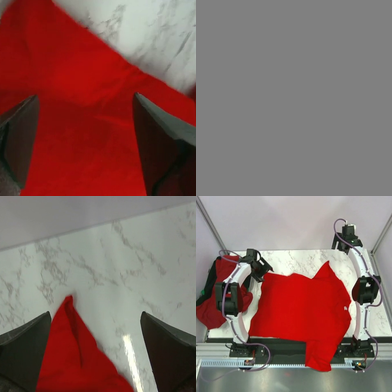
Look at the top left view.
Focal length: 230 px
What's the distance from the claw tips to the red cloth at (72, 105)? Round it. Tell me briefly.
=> Around 0.14m to the red cloth at (72, 105).
